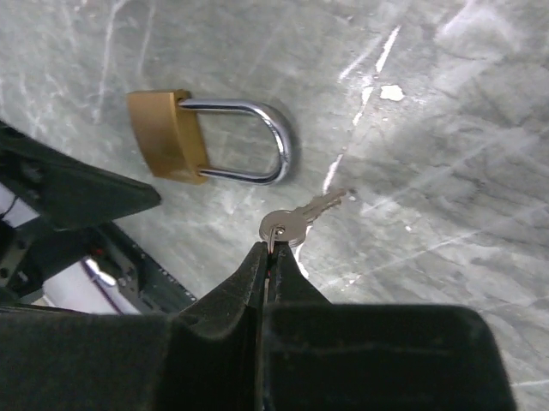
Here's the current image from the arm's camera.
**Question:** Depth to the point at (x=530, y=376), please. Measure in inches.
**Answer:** ~6.3 inches

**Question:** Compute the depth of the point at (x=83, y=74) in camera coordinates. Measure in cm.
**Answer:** ~27.8 centimetres

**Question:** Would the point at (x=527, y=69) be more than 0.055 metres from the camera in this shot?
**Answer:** yes

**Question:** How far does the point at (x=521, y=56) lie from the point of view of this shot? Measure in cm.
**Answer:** ~11.0 centimetres

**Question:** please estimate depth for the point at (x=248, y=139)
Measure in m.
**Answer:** ~0.202 metres

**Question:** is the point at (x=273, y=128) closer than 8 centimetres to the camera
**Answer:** no

